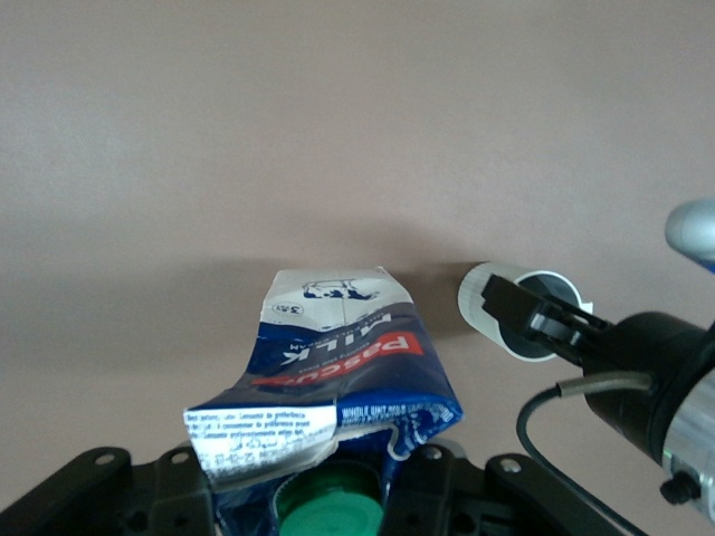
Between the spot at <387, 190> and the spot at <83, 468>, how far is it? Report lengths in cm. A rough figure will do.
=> 36 cm or so.
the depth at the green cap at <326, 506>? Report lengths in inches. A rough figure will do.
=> The green cap at <326, 506> sits about 4 in away.
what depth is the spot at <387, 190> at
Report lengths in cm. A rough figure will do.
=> About 43 cm from the camera.
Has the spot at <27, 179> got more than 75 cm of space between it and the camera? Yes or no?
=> No.
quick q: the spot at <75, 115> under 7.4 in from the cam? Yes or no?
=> No.
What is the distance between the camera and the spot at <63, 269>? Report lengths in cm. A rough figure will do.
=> The spot at <63, 269> sits about 39 cm away.
